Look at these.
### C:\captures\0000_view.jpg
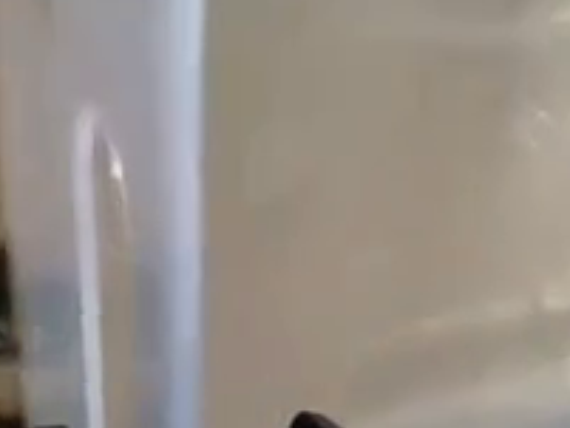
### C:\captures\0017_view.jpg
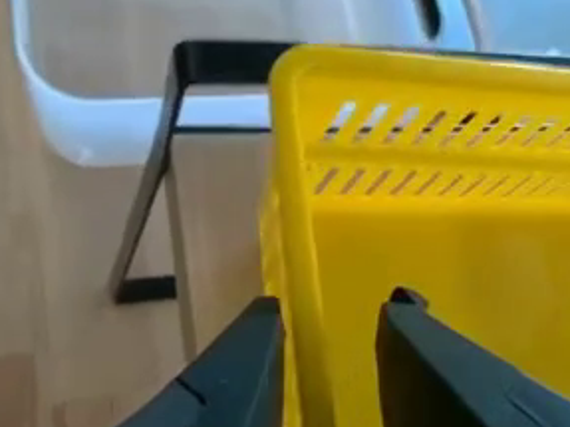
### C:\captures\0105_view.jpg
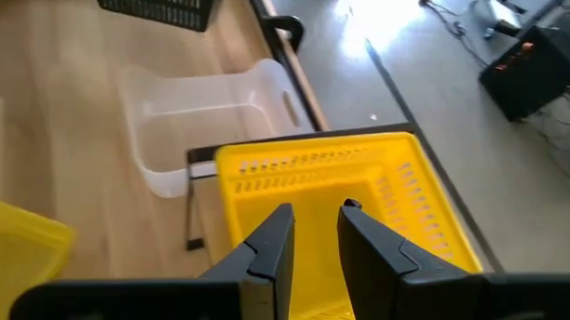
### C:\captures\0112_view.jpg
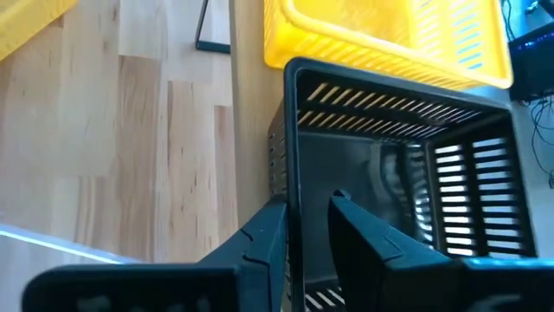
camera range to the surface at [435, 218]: 19.6 cm
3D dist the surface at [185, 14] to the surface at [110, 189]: 19.9 cm
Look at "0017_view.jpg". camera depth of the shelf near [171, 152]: 16.1 cm
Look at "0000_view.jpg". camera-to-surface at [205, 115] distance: 31.8 cm
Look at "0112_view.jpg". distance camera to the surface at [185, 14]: 30.5 cm
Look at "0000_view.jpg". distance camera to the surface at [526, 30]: 37.6 cm
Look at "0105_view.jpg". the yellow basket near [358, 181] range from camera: 26.2 cm
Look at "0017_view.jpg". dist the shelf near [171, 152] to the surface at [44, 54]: 18.4 cm
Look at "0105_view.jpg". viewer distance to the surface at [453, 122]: 207.4 cm
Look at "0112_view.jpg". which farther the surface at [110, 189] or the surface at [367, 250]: the surface at [110, 189]
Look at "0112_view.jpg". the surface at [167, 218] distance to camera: 26.7 cm
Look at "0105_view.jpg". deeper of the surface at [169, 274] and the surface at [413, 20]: the surface at [413, 20]
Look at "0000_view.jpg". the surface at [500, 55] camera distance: 37.4 cm
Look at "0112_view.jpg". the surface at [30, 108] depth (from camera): 23.4 cm
